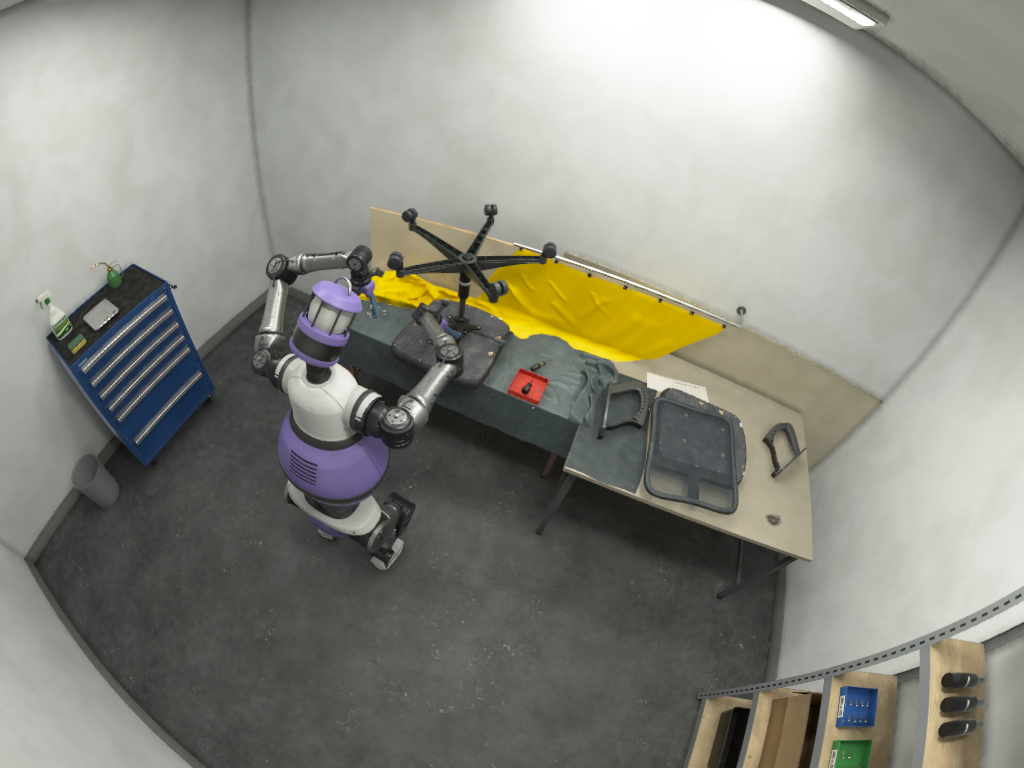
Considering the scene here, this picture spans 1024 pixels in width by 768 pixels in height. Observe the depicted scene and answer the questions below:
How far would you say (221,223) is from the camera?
87.35 inches

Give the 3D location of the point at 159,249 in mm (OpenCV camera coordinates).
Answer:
(-2102, -802, 1818)

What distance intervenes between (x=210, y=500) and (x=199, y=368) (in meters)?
0.775

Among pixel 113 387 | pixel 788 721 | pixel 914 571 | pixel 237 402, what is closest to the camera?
pixel 788 721

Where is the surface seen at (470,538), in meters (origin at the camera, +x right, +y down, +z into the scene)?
(-0.214, 0.798, 2.081)

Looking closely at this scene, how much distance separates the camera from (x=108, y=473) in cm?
165.8

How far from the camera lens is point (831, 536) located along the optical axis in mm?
1794

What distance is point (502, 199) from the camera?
193.5 cm

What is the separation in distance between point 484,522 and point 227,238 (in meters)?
2.506

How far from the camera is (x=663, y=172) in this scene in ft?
5.121

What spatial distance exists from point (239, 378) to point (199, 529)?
1.089m

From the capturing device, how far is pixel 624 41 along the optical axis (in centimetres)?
123.1

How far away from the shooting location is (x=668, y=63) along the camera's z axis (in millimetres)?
1233

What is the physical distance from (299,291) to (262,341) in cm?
205.9

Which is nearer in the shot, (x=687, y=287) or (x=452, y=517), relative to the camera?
(x=687, y=287)

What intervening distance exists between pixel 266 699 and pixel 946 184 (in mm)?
3753

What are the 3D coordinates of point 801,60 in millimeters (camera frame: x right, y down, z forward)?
(1090, -1217, 991)

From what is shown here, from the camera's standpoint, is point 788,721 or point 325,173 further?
point 325,173

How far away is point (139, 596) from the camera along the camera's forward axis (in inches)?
55.65

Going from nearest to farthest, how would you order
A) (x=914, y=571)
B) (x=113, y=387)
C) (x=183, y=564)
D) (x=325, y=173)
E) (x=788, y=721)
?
(x=788, y=721) < (x=914, y=571) < (x=113, y=387) < (x=183, y=564) < (x=325, y=173)

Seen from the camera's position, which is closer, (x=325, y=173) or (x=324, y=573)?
(x=324, y=573)

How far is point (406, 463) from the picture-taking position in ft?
7.565

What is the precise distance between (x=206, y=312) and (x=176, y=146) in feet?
3.917
